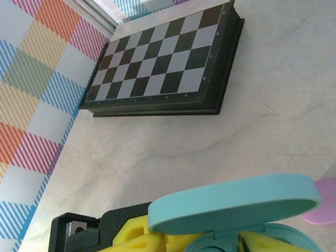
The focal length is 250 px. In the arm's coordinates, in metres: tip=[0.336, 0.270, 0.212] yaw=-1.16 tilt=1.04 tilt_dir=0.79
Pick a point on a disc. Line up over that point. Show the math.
Disc: at (335, 199)
Where the gripper would land: (207, 245)
Gap right in the picture ≈ 0.040 m
Gap up in the picture ≈ 0.051 m
Picture right, in the arm's axes = (cos(yaw), sin(yaw)) = (cos(-1.16), sin(-1.16)) = (0.399, -0.917)
Picture up, in the arm's axes = (-sin(yaw), cos(yaw)) = (0.917, 0.399)
Move = gap right × picture right + gap up × picture up = 0.040 × (0.399, -0.917) + 0.051 × (0.917, 0.399) = (0.063, -0.016) m
Goal = tip + move = (0.336, 0.270) + (0.063, -0.016) = (0.399, 0.254) m
Distance to move = √(0.063² + (-0.016)²) = 0.065 m
Lined up before the move (within 0.02 m)? 0.065 ≥ 0.02, so no
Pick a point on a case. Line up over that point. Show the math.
Case: at (285, 234)
Where the gripper would land: (207, 245)
Gap right in the picture ≈ 0.028 m
Gap up in the picture ≈ 0.003 m
Picture right, in the arm's axes = (cos(yaw), sin(yaw)) = (cos(-1.16), sin(-1.16)) = (0.399, -0.917)
Picture up, in the arm's axes = (-sin(yaw), cos(yaw)) = (0.917, 0.399)
Move = gap right × picture right + gap up × picture up = 0.028 × (0.399, -0.917) + 0.003 × (0.917, 0.399) = (0.014, -0.024) m
Goal = tip + move = (0.336, 0.270) + (0.014, -0.024) = (0.350, 0.246) m
Distance to move = √(0.014² + (-0.024)²) = 0.028 m
Lined up before the move (within 0.02 m)? 0.028 ≥ 0.02, so no
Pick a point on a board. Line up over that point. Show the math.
Board: at (166, 63)
Where the gripper would land: (207, 245)
Gap right in the picture ≈ -0.158 m
Gap up in the picture ≈ 0.318 m
Picture right, in the arm's axes = (cos(yaw), sin(yaw)) = (cos(-1.16), sin(-1.16)) = (0.399, -0.917)
Picture up, in the arm's axes = (-sin(yaw), cos(yaw)) = (0.917, 0.399)
Move = gap right × picture right + gap up × picture up = -0.158 × (0.399, -0.917) + 0.318 × (0.917, 0.399) = (0.229, 0.272) m
Goal = tip + move = (0.336, 0.270) + (0.229, 0.272) = (0.565, 0.542) m
Distance to move = √(0.229² + 0.272²) = 0.356 m
Lined up before the move (within 0.02 m)? 0.356 ≥ 0.02, so no
